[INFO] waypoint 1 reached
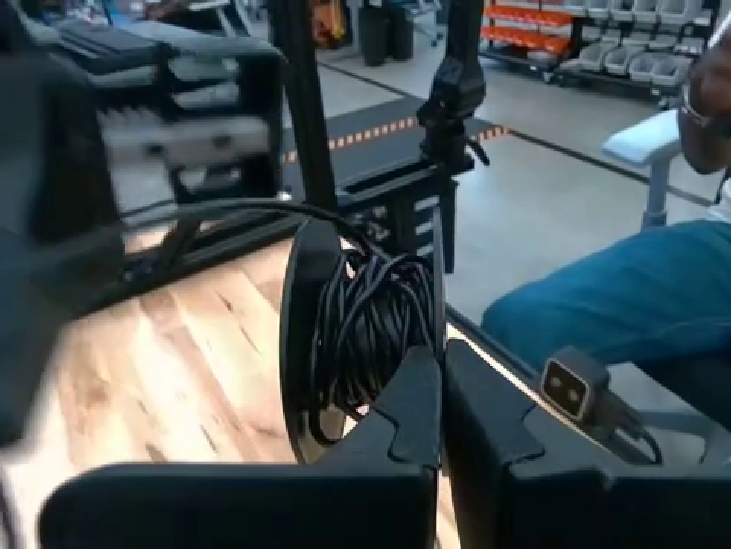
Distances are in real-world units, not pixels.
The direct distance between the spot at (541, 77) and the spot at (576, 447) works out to 167.1 in.
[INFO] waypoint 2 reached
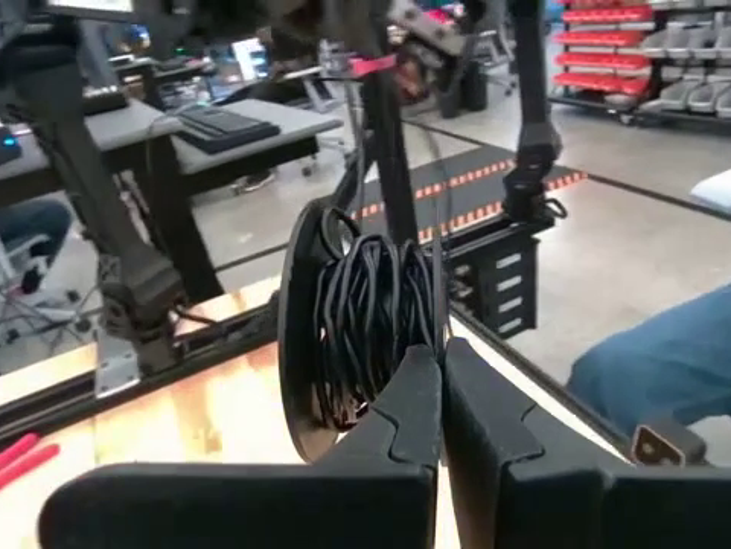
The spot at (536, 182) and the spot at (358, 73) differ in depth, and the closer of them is the spot at (358, 73).
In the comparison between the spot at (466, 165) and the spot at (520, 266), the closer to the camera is the spot at (520, 266).
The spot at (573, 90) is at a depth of 156.0 in.
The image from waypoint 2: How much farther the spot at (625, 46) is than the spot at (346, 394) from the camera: 129.4 in.
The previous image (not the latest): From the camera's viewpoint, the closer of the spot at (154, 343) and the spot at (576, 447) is the spot at (576, 447).
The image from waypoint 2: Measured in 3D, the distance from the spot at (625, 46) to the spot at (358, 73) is 143.2 in.
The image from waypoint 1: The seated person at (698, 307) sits 28.0 in from the camera.
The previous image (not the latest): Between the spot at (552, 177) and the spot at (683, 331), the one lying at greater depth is the spot at (552, 177).
